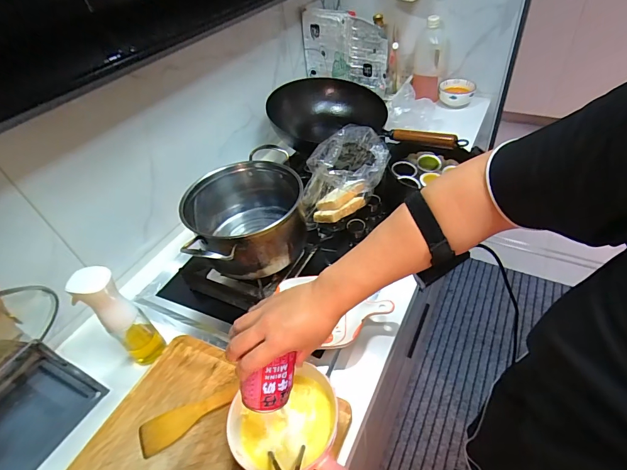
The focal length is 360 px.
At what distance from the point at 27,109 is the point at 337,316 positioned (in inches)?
19.31

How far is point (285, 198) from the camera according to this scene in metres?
0.846

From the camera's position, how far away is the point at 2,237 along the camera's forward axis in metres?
0.653

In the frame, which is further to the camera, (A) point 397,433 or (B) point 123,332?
(A) point 397,433

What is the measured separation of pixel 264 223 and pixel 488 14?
1.066 metres

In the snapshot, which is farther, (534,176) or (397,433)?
(397,433)

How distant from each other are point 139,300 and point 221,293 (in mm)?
194

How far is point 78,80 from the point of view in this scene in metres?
0.560

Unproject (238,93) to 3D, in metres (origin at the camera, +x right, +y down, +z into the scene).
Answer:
(-0.200, -0.383, 1.001)

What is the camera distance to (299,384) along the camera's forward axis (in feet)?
1.837

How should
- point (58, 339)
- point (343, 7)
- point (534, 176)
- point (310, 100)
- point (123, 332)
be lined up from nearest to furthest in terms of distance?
point (534, 176), point (123, 332), point (58, 339), point (310, 100), point (343, 7)

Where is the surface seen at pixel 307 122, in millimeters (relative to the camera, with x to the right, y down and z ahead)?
(-15, -337, 1091)

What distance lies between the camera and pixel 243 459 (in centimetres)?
48.5

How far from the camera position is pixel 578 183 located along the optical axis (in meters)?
0.262

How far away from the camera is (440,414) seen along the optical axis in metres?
1.290

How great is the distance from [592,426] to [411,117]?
993mm

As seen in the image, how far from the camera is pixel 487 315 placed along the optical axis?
154.2cm

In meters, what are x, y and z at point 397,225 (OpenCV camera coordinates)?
(0.091, -0.010, 0.378)

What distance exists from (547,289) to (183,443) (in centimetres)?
169.1

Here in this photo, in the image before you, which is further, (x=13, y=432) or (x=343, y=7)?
(x=343, y=7)

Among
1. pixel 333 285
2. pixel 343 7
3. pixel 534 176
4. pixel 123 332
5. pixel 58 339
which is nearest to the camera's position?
pixel 534 176

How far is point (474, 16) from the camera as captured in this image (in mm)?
1180

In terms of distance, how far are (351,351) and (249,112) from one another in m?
0.738
